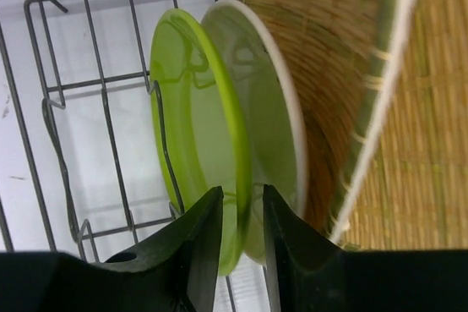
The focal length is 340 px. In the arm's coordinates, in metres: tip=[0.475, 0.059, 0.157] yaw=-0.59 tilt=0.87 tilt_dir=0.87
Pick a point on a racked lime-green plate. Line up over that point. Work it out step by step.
Racked lime-green plate: pixel (193, 114)
Where the gripper would land: (242, 193)
Offset right in the image ≈ -0.024 m
Offset up in the image ≈ 0.042 m
Image right, in the arm's axes = (cos(yaw), sin(yaw)) = (cos(-0.59), sin(-0.59)) = (0.831, -0.556)
Image up, in the arm's axes = (-sin(yaw), cos(yaw)) = (0.556, 0.831)
Move = offset right × image right + offset up × image up = -0.024 × (0.831, -0.556) + 0.042 × (0.556, 0.831) = (0.003, 0.048) m
Goal = tip + move = (0.475, 0.059) + (0.003, 0.048) = (0.478, 0.107) m
Distance to move = √(0.003² + 0.048²) = 0.048 m
Lined up to begin with (within 0.02 m)? 0.048 ≥ 0.02, so no
